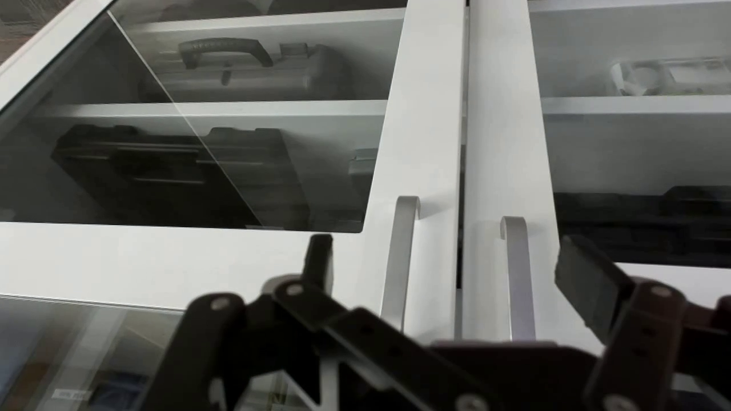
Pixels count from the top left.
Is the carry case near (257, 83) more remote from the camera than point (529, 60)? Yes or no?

Yes

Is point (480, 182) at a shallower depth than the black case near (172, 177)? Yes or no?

Yes

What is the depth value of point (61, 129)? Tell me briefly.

Approximately 55.1cm.

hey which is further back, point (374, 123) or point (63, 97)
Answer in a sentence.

The more distant is point (63, 97).

